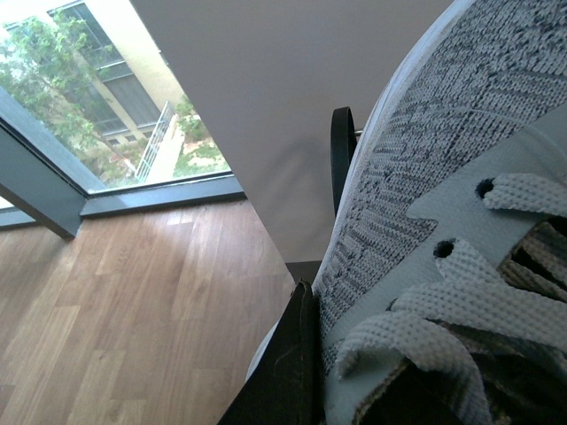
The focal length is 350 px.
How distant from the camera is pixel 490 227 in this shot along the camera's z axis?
63 millimetres

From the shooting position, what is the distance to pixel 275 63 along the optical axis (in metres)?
0.477

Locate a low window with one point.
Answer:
(98, 116)

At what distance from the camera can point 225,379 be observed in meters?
0.867

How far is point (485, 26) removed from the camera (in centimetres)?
8.7

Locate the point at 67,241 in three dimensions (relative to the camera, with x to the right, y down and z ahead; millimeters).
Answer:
(-837, 89, 1362)

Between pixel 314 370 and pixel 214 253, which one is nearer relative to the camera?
pixel 314 370

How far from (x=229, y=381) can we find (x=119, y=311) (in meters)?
0.442

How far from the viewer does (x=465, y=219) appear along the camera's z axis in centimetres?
6.6

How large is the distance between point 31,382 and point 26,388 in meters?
0.017

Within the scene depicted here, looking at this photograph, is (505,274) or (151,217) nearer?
(505,274)

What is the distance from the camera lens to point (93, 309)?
110.9 cm

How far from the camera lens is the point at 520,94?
71mm

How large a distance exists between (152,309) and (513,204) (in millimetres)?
1113

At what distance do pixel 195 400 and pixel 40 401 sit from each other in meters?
0.471

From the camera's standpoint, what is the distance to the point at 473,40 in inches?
3.45

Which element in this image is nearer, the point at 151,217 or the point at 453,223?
the point at 453,223

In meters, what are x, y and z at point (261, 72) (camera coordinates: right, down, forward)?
(-0.030, -0.203, 0.490)
